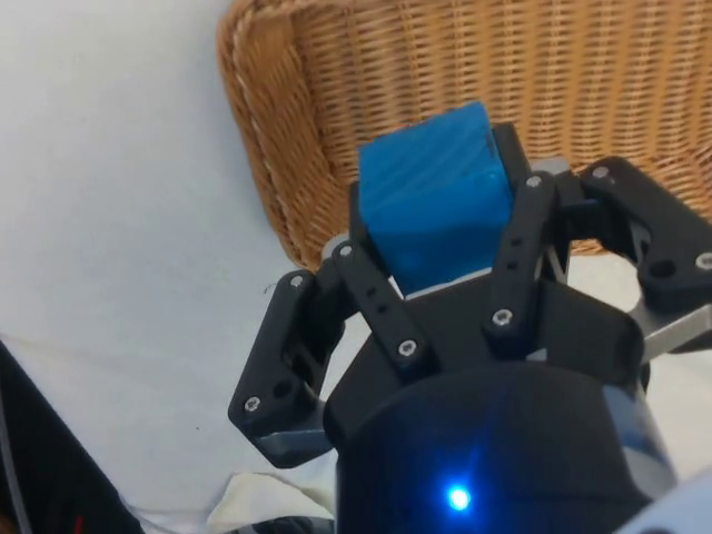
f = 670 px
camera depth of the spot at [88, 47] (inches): 15.0
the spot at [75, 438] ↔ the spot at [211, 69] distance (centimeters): 44.0
